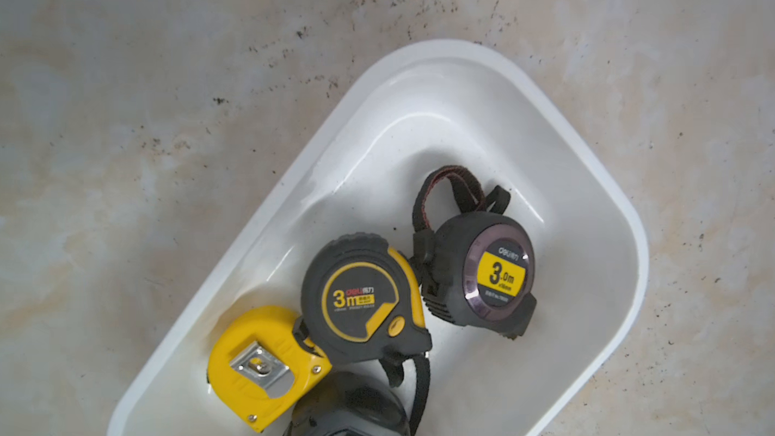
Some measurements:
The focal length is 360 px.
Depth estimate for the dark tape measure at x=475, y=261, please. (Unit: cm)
17.9cm
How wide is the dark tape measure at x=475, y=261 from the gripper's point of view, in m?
0.061m
